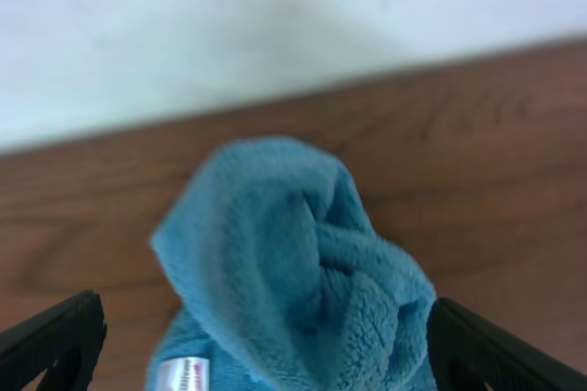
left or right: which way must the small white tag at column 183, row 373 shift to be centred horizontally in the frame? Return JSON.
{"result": "right"}

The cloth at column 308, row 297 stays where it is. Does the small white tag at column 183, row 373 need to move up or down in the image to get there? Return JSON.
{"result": "up"}

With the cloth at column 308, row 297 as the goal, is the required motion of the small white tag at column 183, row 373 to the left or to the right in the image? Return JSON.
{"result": "right"}

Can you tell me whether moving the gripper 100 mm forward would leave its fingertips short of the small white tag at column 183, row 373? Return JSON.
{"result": false}

